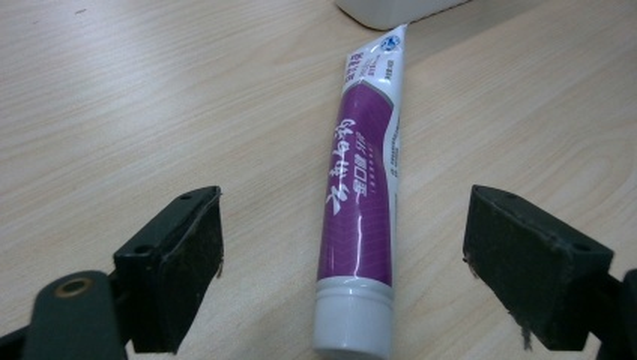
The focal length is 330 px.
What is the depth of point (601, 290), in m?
0.062
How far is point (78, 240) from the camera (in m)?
0.146
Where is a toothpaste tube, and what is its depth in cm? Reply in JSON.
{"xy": [355, 291], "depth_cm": 11.3}
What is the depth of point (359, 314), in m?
0.109
